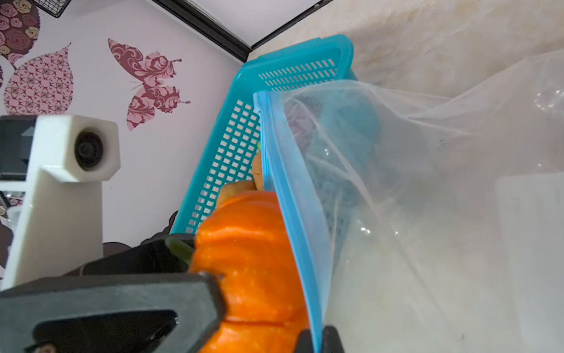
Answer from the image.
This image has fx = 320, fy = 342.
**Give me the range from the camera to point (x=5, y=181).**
That's 17.0cm.

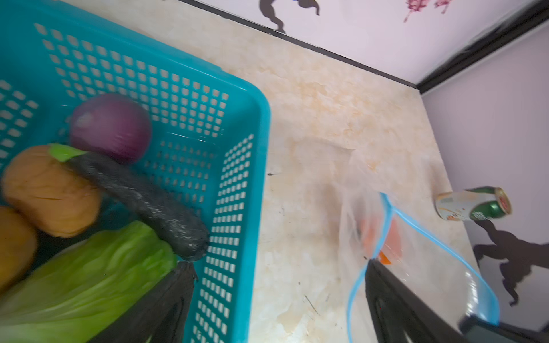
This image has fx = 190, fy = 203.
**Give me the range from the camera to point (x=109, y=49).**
That's 18.0cm.

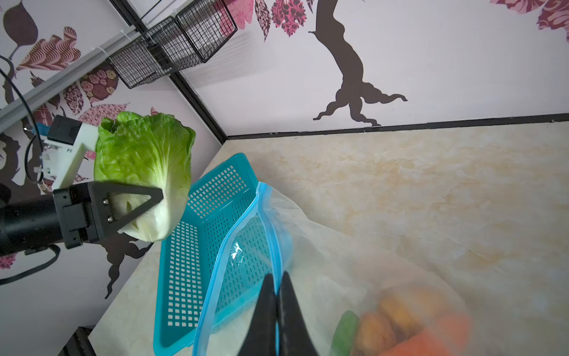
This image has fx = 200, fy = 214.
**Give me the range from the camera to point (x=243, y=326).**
That's 37.5cm.

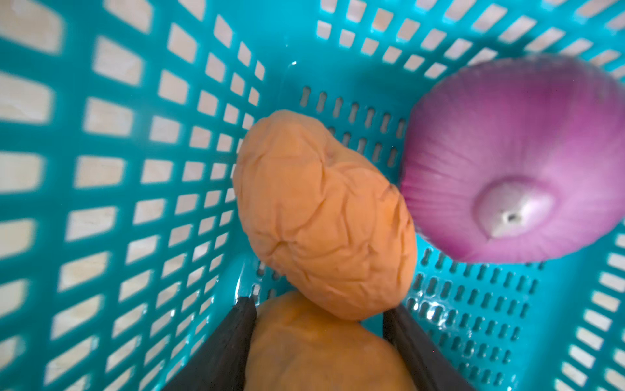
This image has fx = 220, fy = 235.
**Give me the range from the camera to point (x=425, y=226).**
That's 8.1cm.

